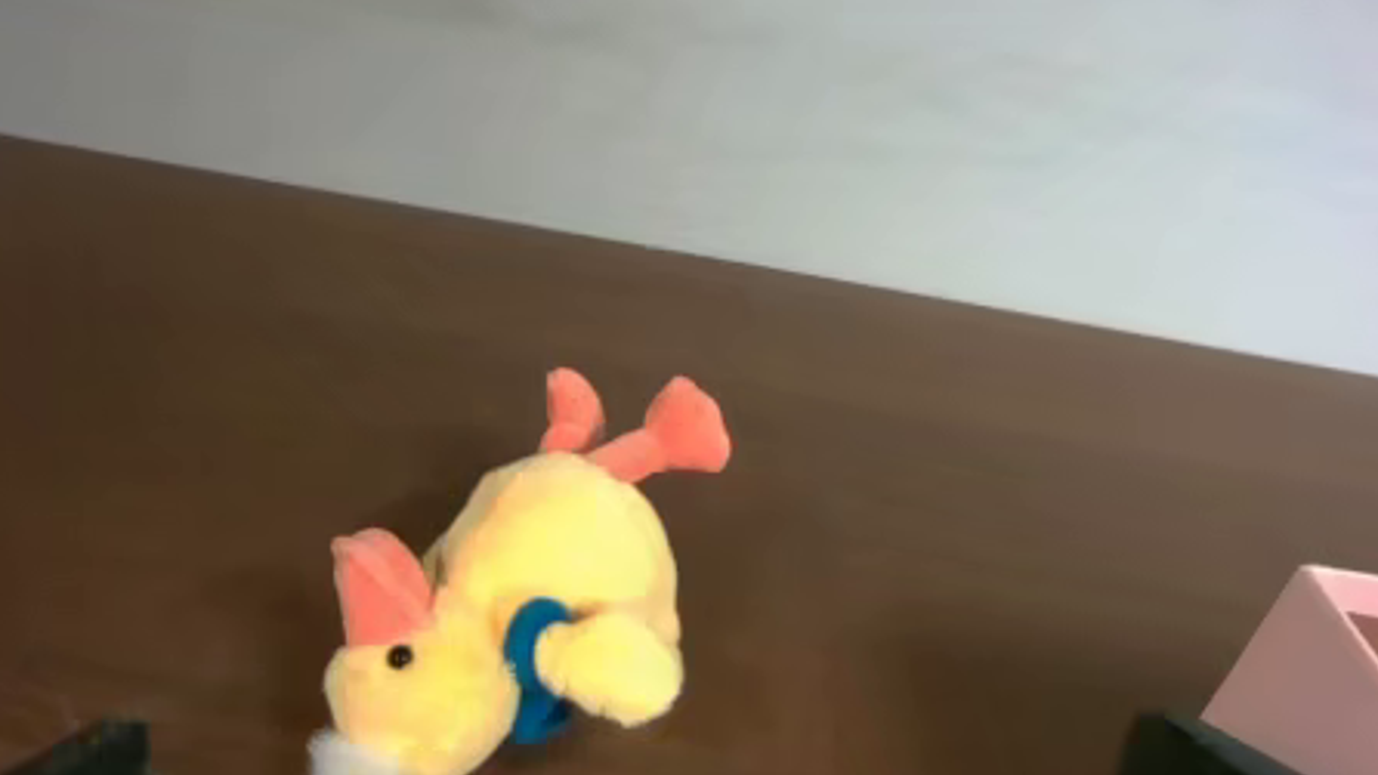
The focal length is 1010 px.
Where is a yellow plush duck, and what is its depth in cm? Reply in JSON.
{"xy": [511, 628], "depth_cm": 26.9}
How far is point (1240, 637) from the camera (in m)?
0.380
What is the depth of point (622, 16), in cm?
56.1
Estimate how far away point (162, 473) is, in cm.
37.1
